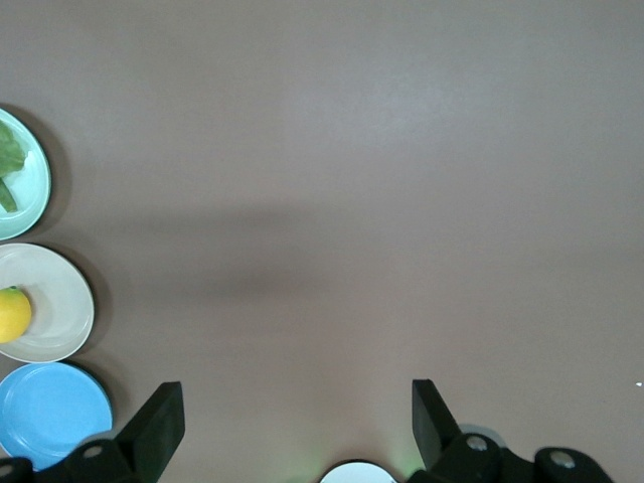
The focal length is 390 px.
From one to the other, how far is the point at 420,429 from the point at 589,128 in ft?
1.90

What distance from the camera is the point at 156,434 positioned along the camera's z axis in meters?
0.12

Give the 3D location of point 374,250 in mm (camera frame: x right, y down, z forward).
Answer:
(76, 10, 590)

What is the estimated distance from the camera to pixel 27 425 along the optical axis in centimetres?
65.4

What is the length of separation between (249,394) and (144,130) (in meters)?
0.45

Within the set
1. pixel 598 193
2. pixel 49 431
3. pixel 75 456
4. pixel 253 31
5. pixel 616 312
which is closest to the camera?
pixel 75 456

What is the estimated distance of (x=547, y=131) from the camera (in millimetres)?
549

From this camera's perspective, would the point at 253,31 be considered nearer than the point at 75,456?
No

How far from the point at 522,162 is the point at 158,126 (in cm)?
52.7

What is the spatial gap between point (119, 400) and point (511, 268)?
678 mm

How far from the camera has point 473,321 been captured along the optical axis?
2.011 feet

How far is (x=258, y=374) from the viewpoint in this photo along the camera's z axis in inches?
25.18

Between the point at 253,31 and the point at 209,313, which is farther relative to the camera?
the point at 209,313

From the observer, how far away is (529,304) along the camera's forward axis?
1.986 feet

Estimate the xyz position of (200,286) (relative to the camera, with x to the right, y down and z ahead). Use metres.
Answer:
(-0.193, 0.067, 0.608)

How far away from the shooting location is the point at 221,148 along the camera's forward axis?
562mm

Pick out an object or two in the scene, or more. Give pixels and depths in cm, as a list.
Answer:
- lettuce (9,166): 56.1 cm
- lemon (13,314): 56.6 cm

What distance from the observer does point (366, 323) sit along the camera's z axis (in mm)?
617
